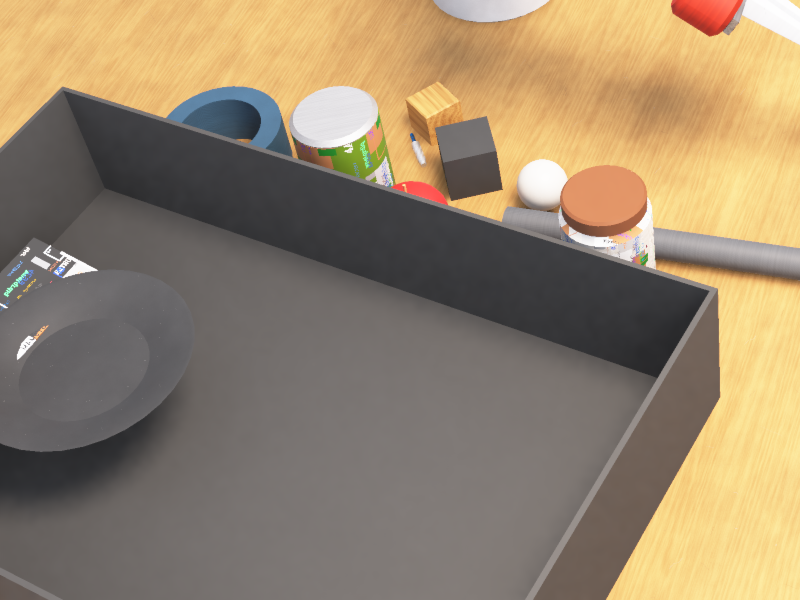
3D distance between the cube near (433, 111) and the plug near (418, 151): 0.04 m
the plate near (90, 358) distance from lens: 1.18 m
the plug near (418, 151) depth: 1.36 m
